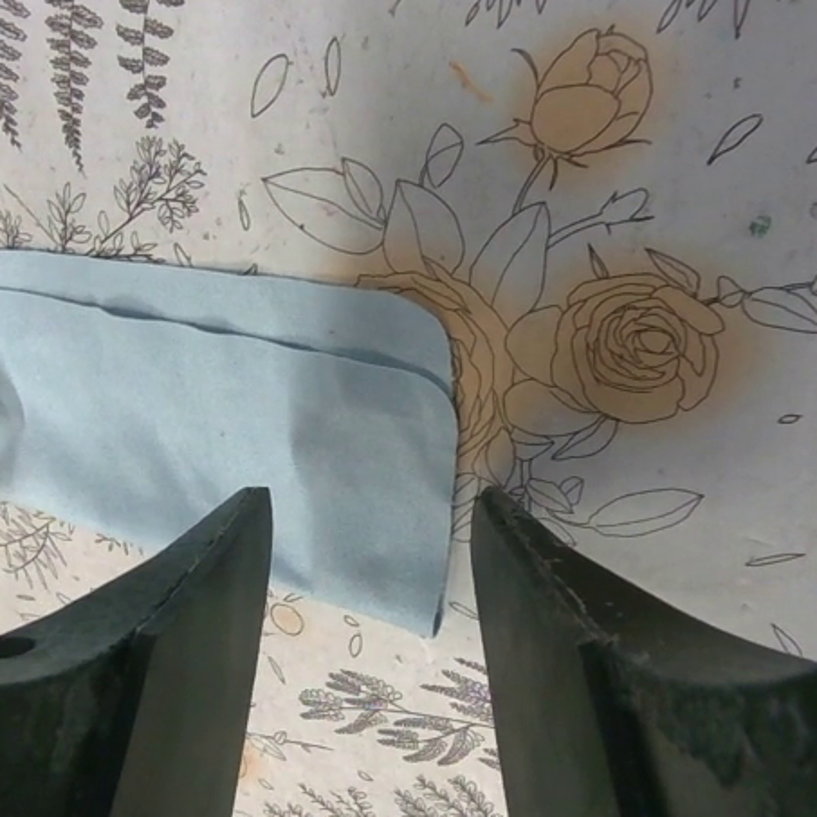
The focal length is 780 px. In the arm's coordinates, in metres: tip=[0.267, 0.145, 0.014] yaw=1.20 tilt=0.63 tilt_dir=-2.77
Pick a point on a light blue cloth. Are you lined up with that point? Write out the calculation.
Light blue cloth: at (172, 386)
Going straight down, the gripper lands at: (394, 475)
Offset right in the picture ≈ -0.055 m
Offset up in the picture ≈ 0.010 m
Picture right, in the arm's axes = (cos(yaw), sin(yaw)) = (cos(1.20), sin(1.20)) = (0.362, 0.932)
Picture up, in the arm's axes = (-sin(yaw), cos(yaw)) = (-0.932, 0.362)
Move = offset right × picture right + offset up × picture up = -0.055 × (0.362, 0.932) + 0.010 × (-0.932, 0.362) = (-0.029, -0.048) m
New position = tip + move = (0.267, 0.145) + (-0.029, -0.048) = (0.238, 0.097) m
Length of the move = √((-0.029)² + (-0.048)²) = 0.056 m
Lined up (within 0.02 m)? 0.056 ≥ 0.02, so no
